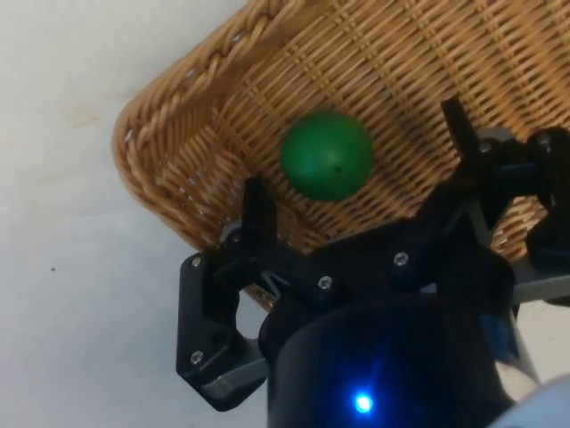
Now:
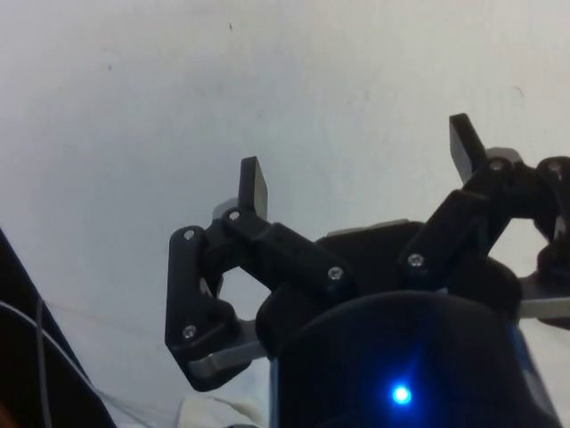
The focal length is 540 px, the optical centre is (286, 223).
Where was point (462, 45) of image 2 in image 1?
out of view
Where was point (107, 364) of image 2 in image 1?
out of view
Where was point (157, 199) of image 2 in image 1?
out of view
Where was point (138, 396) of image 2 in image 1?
out of view
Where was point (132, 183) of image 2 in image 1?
out of view
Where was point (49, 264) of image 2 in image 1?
out of view
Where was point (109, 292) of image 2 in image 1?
out of view
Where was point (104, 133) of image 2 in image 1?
out of view
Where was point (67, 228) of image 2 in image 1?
out of view
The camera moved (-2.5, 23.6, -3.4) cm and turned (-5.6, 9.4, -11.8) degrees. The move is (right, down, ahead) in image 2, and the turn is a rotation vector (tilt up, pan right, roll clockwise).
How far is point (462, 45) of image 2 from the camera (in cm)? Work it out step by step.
Same point in image 1: out of view, so can't triangulate
Depth ≈ 45.6 cm
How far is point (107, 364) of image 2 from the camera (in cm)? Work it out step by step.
Same point in image 1: out of view, so can't triangulate
Depth ≈ 75.7 cm
